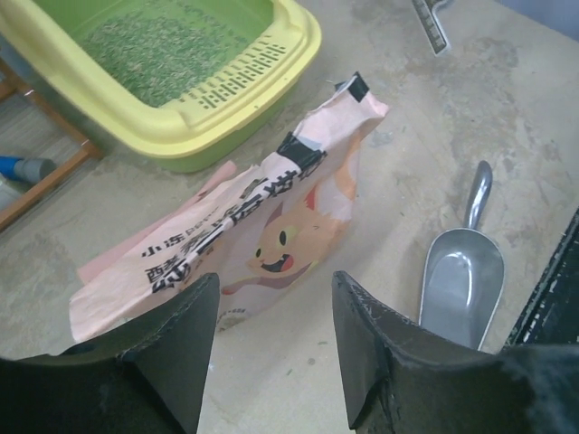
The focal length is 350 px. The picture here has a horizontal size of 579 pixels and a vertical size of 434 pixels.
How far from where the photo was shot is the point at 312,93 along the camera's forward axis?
0.493 meters

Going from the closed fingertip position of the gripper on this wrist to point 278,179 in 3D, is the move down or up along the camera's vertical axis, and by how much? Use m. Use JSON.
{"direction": "up", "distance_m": 0.052}

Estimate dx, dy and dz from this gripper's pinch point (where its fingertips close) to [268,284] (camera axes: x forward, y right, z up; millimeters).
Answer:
(164, -15, -32)

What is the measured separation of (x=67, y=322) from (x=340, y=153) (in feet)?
1.096

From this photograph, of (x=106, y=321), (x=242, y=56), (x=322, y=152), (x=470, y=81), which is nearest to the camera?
(x=106, y=321)

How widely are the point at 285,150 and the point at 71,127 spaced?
1.002 feet

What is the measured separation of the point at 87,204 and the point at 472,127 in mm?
508

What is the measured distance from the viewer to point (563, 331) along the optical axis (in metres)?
0.372

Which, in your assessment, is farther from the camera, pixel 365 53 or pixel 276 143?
pixel 365 53

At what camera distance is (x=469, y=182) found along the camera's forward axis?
1.454 ft

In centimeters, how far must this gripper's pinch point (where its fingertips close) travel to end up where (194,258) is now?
9.2

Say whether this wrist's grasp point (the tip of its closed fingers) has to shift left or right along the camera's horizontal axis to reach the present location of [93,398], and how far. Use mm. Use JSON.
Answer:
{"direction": "left", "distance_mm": 22}

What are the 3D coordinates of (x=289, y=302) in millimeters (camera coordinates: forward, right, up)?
(382, -4, -89)

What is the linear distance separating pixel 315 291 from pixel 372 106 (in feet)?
0.663

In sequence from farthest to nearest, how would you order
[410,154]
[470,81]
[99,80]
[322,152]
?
1. [470,81]
2. [410,154]
3. [99,80]
4. [322,152]

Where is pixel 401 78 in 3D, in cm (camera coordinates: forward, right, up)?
(50.7, 15.5, 20.5)

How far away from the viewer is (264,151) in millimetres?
456

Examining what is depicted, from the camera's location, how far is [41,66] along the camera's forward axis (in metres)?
0.382

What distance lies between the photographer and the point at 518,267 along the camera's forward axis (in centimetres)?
40.2

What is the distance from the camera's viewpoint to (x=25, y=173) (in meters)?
0.402

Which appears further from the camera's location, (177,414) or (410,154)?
(410,154)

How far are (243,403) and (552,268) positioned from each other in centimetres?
37.3

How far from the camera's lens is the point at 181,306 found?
10.3cm

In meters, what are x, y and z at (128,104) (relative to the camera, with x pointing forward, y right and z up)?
(0.343, -0.163, 0.113)

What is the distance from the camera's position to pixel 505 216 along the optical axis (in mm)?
426

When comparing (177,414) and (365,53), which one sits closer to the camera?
(177,414)

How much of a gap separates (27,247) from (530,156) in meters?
0.633
